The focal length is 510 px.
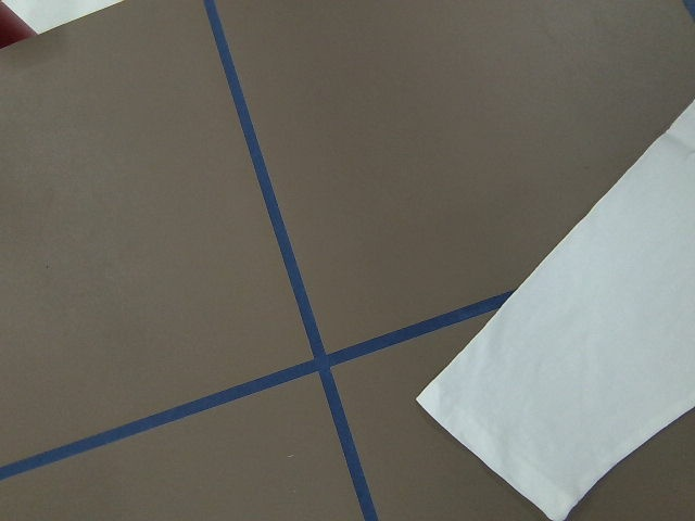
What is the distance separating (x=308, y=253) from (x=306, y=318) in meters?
0.054

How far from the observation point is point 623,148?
41.1 cm

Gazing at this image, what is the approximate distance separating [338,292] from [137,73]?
284 mm

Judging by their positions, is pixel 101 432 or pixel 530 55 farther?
pixel 530 55

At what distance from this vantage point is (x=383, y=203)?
0.422 meters

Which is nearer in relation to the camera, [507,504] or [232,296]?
[507,504]

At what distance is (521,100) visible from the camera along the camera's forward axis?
429 millimetres

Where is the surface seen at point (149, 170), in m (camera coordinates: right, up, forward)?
(-0.177, 0.083, 0.451)

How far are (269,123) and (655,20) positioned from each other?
13.57 inches

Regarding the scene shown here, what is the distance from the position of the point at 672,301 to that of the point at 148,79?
1.590ft

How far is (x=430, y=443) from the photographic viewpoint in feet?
1.247

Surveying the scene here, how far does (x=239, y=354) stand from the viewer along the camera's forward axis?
40.8 cm

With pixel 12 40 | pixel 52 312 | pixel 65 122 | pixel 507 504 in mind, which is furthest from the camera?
pixel 12 40

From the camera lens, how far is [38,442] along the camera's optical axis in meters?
0.410

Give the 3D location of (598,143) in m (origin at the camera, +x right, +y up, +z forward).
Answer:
(0.206, 0.098, 0.414)

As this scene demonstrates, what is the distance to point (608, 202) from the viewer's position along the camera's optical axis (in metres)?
0.403

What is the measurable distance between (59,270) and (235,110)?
209 mm

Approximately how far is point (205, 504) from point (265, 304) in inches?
6.27

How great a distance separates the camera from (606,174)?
0.408m

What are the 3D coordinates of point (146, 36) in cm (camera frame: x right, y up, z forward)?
(-19.2, 21.7, 48.0)

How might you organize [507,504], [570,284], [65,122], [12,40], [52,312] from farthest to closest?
[12,40] > [65,122] > [52,312] > [570,284] > [507,504]

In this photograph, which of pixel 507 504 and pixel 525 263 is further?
pixel 525 263

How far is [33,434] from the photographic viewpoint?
1.351ft
